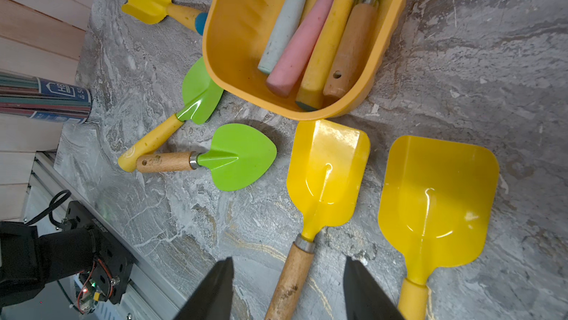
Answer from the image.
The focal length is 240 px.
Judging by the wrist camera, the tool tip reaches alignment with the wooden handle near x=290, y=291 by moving down.
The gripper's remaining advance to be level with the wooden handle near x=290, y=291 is 7 cm.
